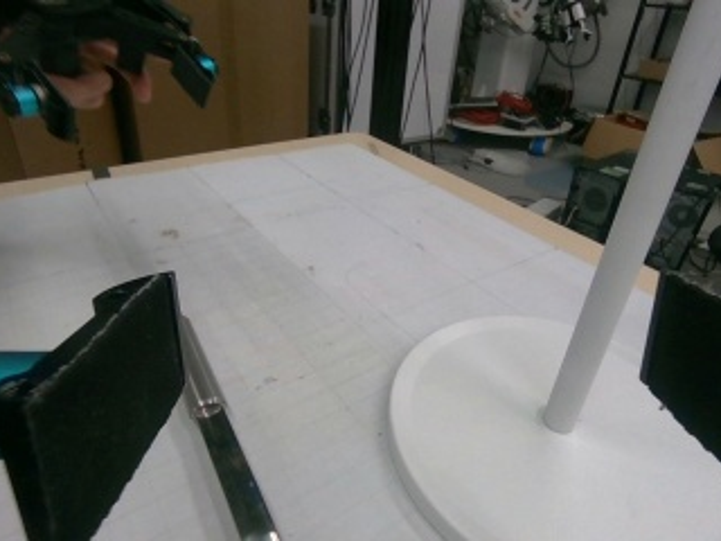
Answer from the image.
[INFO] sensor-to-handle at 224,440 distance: 10.6 inches.
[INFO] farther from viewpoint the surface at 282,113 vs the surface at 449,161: The surface at 449,161.
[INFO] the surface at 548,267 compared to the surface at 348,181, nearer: The surface at 548,267.
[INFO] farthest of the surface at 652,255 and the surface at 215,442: The surface at 652,255.
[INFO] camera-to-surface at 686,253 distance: 64.6 inches.
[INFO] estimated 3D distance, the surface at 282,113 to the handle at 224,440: 78.8 inches.
